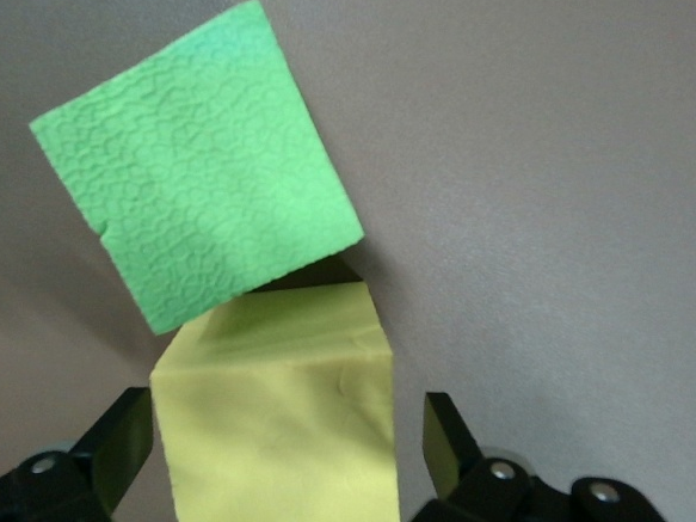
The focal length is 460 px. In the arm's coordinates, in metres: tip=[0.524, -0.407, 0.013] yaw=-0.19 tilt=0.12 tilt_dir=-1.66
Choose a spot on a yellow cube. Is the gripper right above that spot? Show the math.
Yellow cube: at (278, 427)
Going straight down, the gripper lands at: (288, 415)
Error right in the image ≈ 0.001 m
Error up in the image ≈ 0.023 m (as if seen from straight overhead; perspective puts the point's pixel below the landing spot)
Image right, in the arm's axes = (cos(yaw), sin(yaw)) = (cos(-0.19), sin(-0.19)) = (0.982, -0.189)
Image up, in the arm's axes = (-sin(yaw), cos(yaw)) = (0.189, 0.982)
Move = error right × image right + error up × image up = 0.001 × (0.982, -0.189) + 0.023 × (0.189, 0.982) = (0.005, 0.022) m
Goal = tip + move = (0.524, -0.407) + (0.005, 0.022) = (0.529, -0.385) m
Distance to move = √(0.005² + 0.022²) = 0.023 m
Lined up (within 0.02 m)? 0.023 ≥ 0.02, so no
